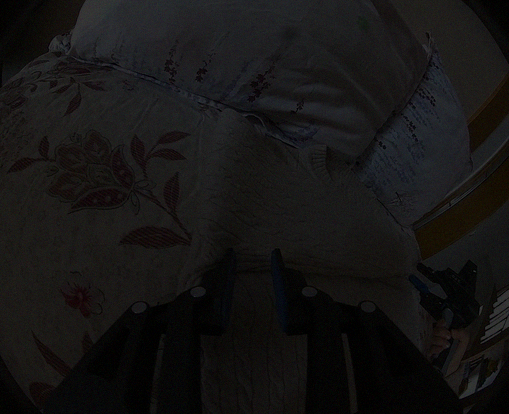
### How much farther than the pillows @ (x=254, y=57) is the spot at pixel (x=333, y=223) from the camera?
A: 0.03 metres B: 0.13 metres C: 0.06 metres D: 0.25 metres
C

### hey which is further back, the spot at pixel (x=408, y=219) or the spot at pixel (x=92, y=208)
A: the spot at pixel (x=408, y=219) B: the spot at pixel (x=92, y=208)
A

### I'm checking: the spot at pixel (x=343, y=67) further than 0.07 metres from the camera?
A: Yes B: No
A

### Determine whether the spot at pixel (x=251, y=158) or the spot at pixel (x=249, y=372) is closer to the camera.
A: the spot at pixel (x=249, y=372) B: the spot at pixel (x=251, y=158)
A

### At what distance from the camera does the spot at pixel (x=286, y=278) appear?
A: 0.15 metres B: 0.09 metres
B

